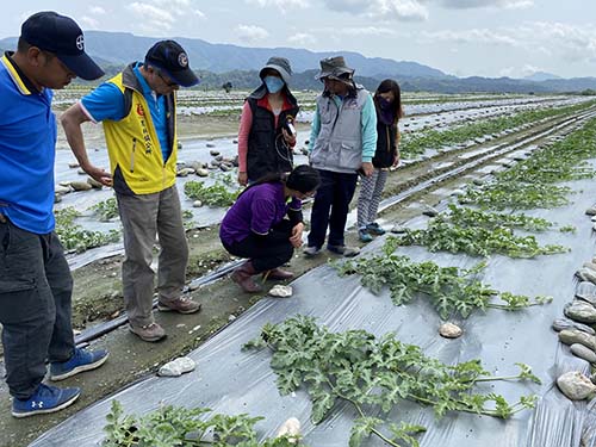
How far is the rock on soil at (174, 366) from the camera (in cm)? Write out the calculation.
Edges: (158, 375), (194, 360)
Physical size ≈ 24.2 cm
Size in pixels = √((194 − 158)² + (375 − 360)²) = 39 px
Focal length ≈ 470 px
Distance = focal length × physical size / size in pixels = 470 × 24.2 / 39 = 291.6 cm
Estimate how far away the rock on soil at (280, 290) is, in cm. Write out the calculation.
Edges: (269, 290), (292, 292)
Physical size ≈ 20.0 cm
Size in pixels = √((292 − 269)² + (292 − 290)²) = 23 px
Distance = focal length × physical size / size in pixels = 470 × 20.0 / 23 = 408.7 cm
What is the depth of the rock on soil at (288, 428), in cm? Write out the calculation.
Edges: (291, 416), (291, 443)
Physical size ≈ 13.2 cm
Size in pixels = 443 − 416 = 27 px
Distance = focal length × physical size / size in pixels = 470 × 13.2 / 27 = 229.8 cm
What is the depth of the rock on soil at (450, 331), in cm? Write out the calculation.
Edges: (438, 330), (462, 330)
Physical size ≈ 17.4 cm
Size in pixels = 462 − 438 = 24 px
Distance = focal length × physical size / size in pixels = 470 × 17.4 / 24 = 340.7 cm
